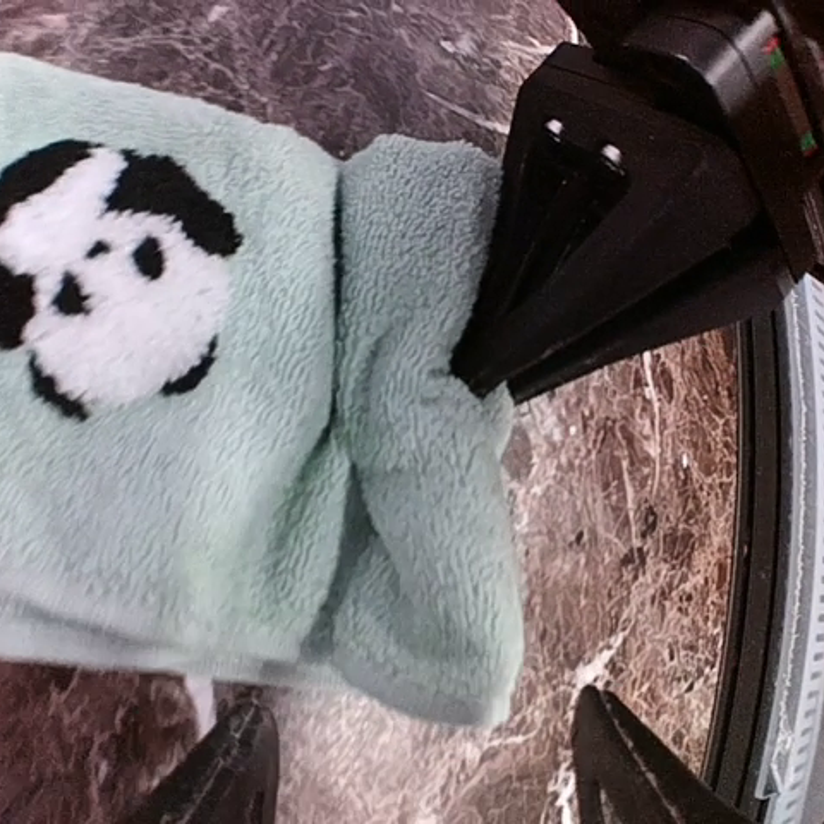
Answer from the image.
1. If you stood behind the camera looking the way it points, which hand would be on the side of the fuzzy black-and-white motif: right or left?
left
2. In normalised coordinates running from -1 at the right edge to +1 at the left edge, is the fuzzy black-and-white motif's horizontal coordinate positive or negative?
positive
